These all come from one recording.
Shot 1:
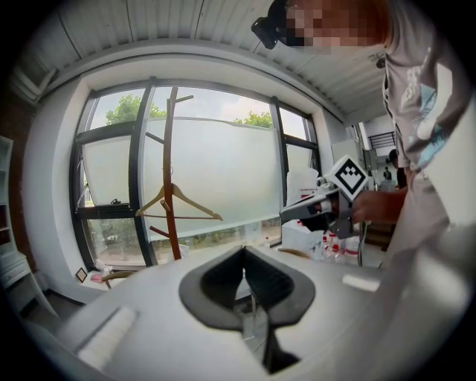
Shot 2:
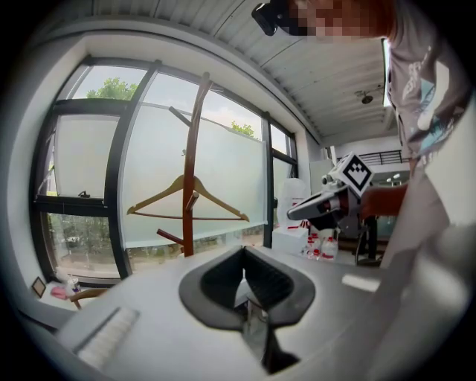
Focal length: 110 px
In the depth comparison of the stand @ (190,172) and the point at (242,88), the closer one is the stand @ (190,172).
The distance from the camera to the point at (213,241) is 3.8 ft.
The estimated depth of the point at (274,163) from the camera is 5.7 ft.
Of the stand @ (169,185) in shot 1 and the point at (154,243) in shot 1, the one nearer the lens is the stand @ (169,185) in shot 1.
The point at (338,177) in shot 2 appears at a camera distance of 0.5 ft.
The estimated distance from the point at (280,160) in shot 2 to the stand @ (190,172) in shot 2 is 5.9 ft.
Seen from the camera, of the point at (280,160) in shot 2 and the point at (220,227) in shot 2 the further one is the point at (280,160) in shot 2.
